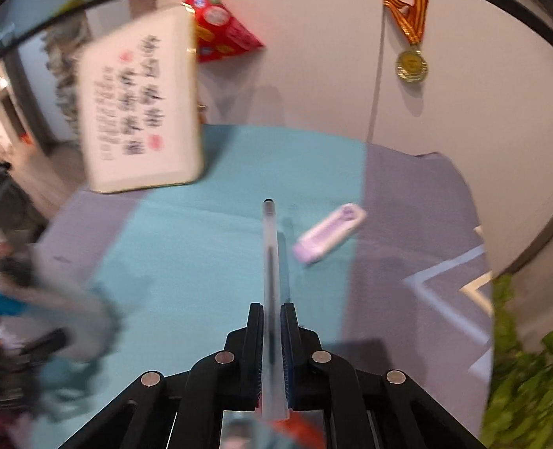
Question: Pick the farther one: the spot at pixel column 209, row 153 or the spot at pixel column 156, row 376. Answer in JSON.
Answer: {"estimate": "spot at pixel column 209, row 153"}

Question: Compute the depth of the spot at pixel column 470, row 185 in camera coordinates. (in inches) Answer in JSON.
Answer: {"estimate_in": 16.2}

Question: What's the range from the camera to the spot at pixel column 357, row 138? (in inches) Answer in JSON.
Answer: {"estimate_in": 19.2}

Question: What's the camera depth reading for the spot at pixel column 346, row 288? (in inches) Answer in JSON.
Answer: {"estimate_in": 7.3}

